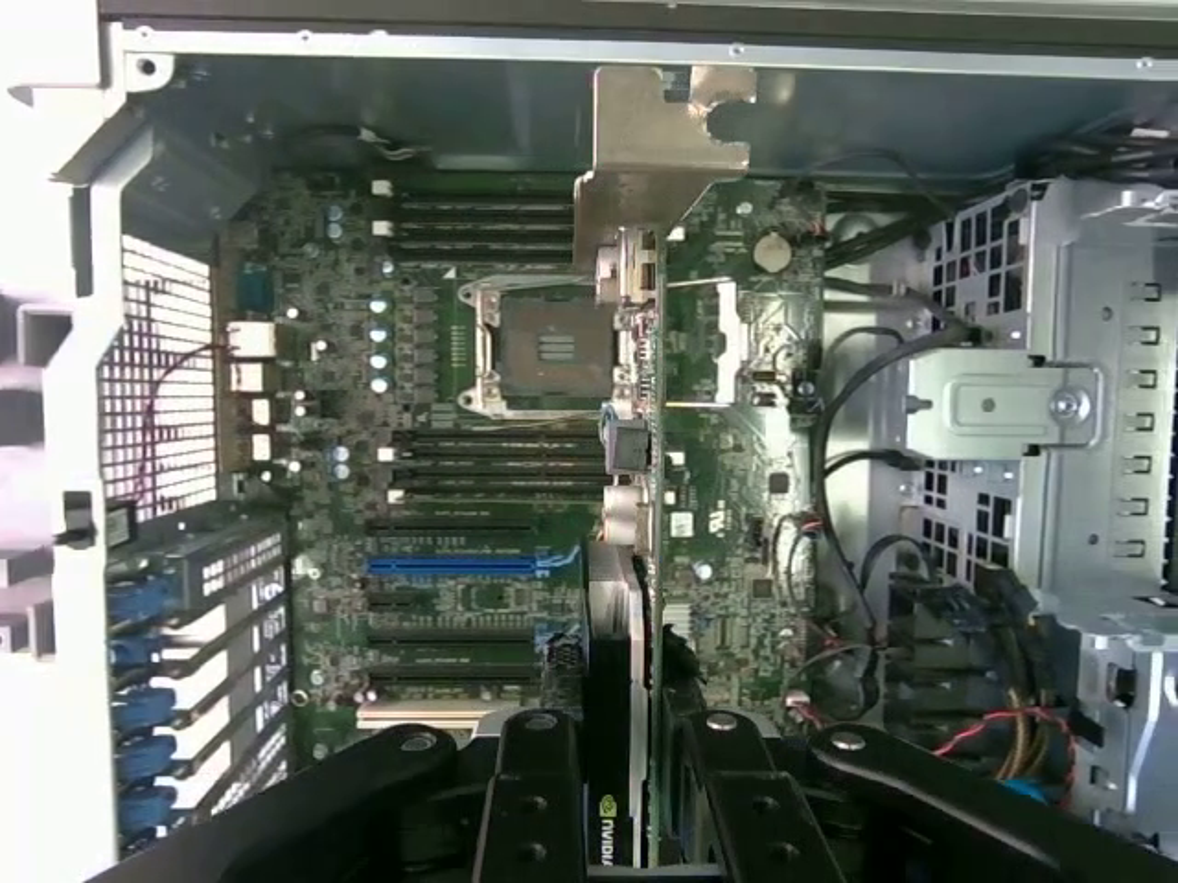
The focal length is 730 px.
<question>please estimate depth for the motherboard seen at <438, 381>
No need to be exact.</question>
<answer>Approx. 382 mm.</answer>
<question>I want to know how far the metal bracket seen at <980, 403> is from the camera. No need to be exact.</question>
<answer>Approx. 313 mm.</answer>
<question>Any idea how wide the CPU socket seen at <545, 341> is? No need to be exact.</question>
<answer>Approx. 74 mm.</answer>
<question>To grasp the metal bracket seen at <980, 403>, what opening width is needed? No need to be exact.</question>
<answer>Approx. 47 mm.</answer>
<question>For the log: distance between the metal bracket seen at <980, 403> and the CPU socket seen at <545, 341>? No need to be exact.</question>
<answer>Approx. 208 mm.</answer>
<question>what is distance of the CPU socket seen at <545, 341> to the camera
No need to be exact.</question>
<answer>Approx. 382 mm.</answer>
